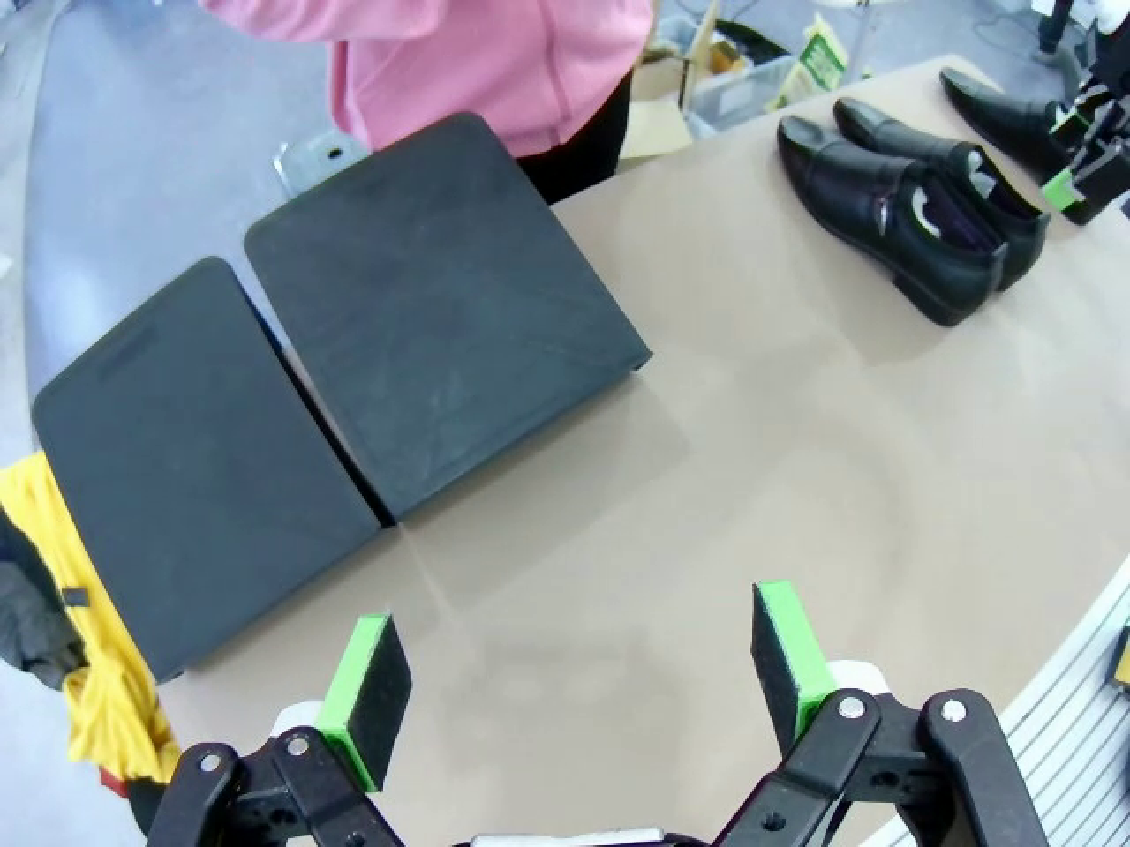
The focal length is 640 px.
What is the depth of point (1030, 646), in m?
0.41
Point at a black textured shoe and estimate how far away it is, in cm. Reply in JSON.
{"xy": [892, 207], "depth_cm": 48.5}
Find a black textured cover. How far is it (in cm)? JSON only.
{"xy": [449, 322], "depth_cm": 44.2}
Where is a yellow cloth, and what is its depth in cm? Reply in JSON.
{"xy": [119, 727], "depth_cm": 73.0}
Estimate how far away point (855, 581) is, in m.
0.45
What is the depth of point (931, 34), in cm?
208.5
